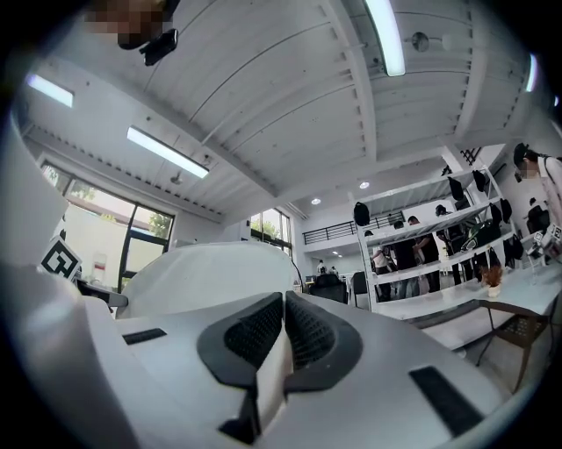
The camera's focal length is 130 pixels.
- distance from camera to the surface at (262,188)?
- 2.44 m.
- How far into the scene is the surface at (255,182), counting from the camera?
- 2.26 m.
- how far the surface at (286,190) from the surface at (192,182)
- 1.95 m.
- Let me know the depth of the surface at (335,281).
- 1.80 m.
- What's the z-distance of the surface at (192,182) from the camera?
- 2.30 m.
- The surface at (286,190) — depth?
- 2.70 m.
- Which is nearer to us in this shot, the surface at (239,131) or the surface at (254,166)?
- The surface at (239,131).
